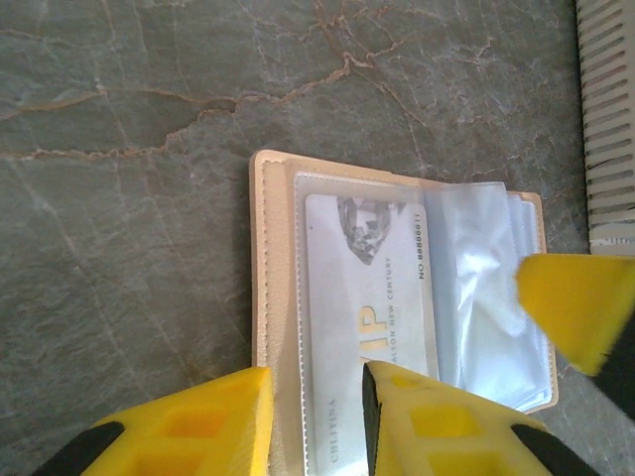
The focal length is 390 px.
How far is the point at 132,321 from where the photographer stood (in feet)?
0.320

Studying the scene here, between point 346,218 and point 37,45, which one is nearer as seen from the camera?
point 37,45

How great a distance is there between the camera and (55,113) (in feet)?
0.308

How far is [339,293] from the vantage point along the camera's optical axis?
12.3 cm

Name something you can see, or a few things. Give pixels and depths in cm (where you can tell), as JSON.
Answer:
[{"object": "card holder", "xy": [261, 297], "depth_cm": 11.0}, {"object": "clear pocket", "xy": [303, 326]}, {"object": "whitish credit card", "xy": [362, 288], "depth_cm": 12.8}, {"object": "table", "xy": [148, 109], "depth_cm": 10.6}]

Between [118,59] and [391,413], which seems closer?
[391,413]

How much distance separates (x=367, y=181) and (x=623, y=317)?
82 mm

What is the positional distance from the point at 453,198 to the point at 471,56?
0.087 metres

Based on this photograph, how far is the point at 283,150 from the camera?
0.419ft

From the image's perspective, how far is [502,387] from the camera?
0.158m

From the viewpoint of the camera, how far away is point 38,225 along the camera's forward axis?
8.9cm

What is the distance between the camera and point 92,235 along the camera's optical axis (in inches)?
3.75

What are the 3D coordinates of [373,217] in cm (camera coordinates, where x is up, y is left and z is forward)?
(0.7, -2.1, 13.5)

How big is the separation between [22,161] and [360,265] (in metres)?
0.096

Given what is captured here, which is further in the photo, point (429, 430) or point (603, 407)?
point (603, 407)

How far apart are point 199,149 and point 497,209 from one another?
0.126 meters

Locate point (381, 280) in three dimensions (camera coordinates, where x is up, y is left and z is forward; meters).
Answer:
(-0.014, -0.024, 0.133)

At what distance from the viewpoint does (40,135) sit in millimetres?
92
